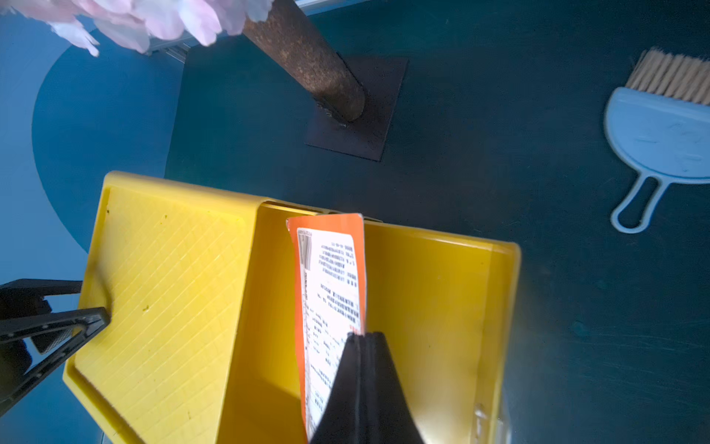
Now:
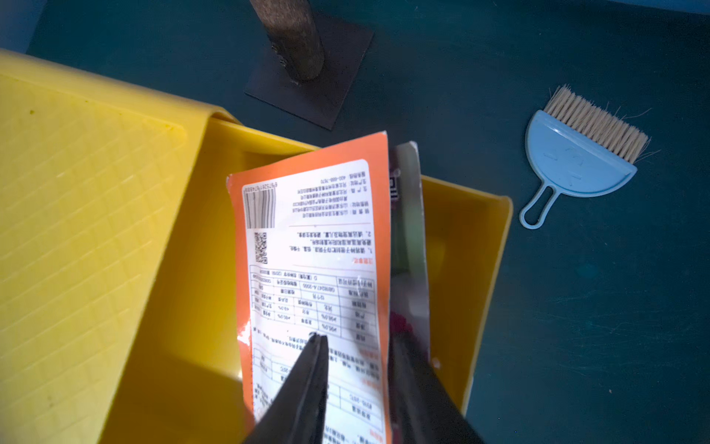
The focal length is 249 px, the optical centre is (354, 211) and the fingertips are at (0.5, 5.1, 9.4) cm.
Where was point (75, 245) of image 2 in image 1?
[193, 306]
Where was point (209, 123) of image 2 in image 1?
[258, 211]
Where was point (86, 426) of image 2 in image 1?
[208, 435]
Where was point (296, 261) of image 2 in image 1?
[320, 307]
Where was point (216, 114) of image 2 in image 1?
[264, 202]
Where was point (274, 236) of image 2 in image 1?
[310, 278]
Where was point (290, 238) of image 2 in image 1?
[317, 285]
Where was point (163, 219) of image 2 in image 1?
[238, 285]
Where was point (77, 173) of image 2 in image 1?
[190, 255]
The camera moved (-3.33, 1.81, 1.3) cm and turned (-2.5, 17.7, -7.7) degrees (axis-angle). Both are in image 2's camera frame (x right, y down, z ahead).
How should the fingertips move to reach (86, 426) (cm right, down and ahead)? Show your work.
Match in image 1: (208, 435)
Lens distortion: small
Corrected for the turn = (208, 435) rotated by (2.5, -17.7, 7.7) degrees = (47, 448)
Parallax in x = 47 - 86 = -39 px
Pixels from centre = 47 - 354 = -307 px
Depth = (focal length * move right - pixels from centre * move ahead) / parallax = (249 * (-3.33) - (-307) * 1.3) / (-39) = (-829.17 - (-399.1)) / (-39) = -430.07 / (-39) = 11.0 cm
Right of the camera ≈ -11.8 cm
Down from the camera ≈ 8.9 cm
Offset = (right, down, depth) - fingertips = (-11.8, 8.9, 11.0) - (0.5, 5.1, 9.4) = (-12.3, 3.8, 1.6) cm
Would the fingertips close on that exact spot? no
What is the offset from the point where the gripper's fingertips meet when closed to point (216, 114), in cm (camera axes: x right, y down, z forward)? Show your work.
Match in image 1: (264, 202)
Lens distortion: small, but non-square pixels can throw off triangulation
Depth by eye ≈ 12.0 cm
Right of the camera ≈ -6.6 cm
Down from the camera ≈ -4.4 cm
Offset = (right, down, depth) - fingertips = (-6.6, -4.4, 12.0) - (0.5, 5.1, 9.4) = (-7.1, -9.5, 2.6) cm
Would the fingertips close on that exact spot? no
